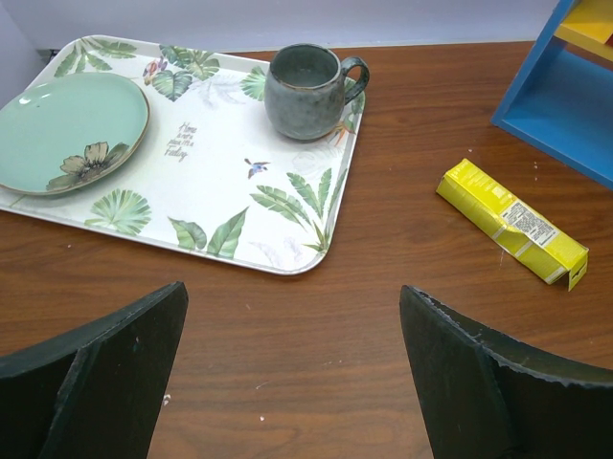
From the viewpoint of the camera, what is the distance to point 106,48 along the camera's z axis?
1.826ft

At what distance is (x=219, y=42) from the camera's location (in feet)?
1.930

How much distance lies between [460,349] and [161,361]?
0.093m

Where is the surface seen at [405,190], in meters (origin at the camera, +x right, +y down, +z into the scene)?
(0.111, -0.050, 0.446)

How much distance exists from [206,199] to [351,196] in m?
0.167

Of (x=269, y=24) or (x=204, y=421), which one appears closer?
(x=204, y=421)

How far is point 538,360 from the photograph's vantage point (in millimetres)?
77

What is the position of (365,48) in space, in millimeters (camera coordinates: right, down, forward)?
(82, -287, 577)

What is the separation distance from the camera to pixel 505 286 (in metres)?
0.388

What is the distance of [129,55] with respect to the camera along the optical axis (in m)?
0.552

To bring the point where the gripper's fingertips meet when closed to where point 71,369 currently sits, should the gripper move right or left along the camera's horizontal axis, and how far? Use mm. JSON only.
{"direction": "left", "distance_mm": 41}

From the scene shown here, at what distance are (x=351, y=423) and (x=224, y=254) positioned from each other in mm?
204

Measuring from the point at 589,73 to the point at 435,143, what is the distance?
273mm

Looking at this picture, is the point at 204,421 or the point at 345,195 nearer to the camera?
the point at 204,421

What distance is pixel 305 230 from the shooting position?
411 mm

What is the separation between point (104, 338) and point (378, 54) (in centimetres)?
58.4

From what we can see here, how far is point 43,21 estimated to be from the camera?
0.546 meters

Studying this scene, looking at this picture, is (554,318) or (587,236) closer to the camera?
(554,318)

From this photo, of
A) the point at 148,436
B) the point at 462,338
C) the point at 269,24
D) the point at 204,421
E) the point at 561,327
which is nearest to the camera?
the point at 462,338

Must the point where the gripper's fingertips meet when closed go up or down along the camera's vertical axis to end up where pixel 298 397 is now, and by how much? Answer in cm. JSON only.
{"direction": "down", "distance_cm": 12.4}

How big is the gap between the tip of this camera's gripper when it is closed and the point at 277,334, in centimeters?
22.7

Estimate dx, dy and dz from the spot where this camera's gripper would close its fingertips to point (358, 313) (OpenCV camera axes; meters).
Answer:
(0.054, 0.056, 0.224)

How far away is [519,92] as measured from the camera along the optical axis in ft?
1.511

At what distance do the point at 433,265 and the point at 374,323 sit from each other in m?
0.092

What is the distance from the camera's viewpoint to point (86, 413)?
81 millimetres

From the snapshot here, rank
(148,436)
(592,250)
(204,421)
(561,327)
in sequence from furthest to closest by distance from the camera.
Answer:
1. (592,250)
2. (561,327)
3. (204,421)
4. (148,436)

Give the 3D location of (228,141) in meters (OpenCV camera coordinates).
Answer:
(-0.106, -0.115, 0.470)
